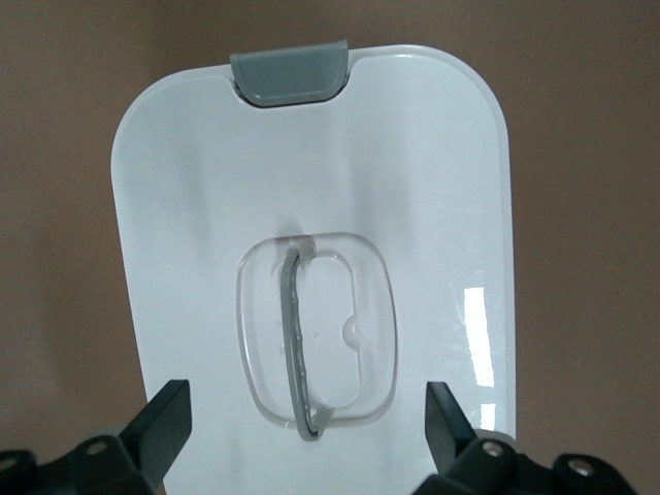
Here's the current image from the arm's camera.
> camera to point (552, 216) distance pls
14.6 inches or so.
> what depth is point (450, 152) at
It's 8.7 inches away.
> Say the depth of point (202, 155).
Roughly 9.0 inches from the viewpoint.
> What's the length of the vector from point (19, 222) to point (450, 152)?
Looks like 16.9 inches.
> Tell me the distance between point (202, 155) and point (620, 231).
~14.7 inches
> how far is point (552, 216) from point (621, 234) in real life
2.6 inches or so.
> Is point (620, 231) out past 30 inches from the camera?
No.
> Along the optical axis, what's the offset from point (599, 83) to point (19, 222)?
It's 2.1 inches farther away.
